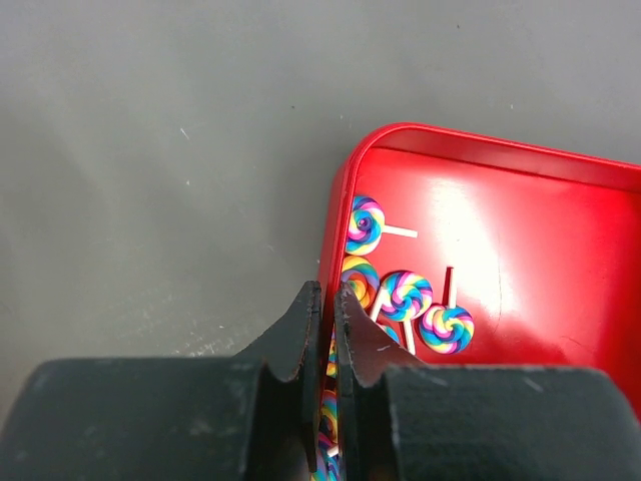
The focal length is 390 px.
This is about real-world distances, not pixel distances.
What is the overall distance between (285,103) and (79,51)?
99 millimetres

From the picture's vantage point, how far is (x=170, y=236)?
0.619 feet

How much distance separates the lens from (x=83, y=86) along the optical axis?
0.182 metres

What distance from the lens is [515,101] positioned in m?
0.192

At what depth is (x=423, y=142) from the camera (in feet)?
0.552

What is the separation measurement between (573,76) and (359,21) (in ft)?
0.360

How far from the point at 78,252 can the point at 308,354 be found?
0.157m

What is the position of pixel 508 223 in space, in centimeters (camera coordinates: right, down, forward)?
(8.9, -0.8, 19.0)

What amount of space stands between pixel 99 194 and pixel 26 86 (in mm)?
59

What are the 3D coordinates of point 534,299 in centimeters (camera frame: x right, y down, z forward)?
(10.3, 2.9, 19.2)

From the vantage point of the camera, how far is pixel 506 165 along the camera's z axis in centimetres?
18.3

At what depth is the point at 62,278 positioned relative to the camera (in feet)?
0.615

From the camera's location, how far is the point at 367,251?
17.8 cm

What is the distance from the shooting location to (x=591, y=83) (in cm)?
19.3

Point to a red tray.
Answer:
(335, 200)
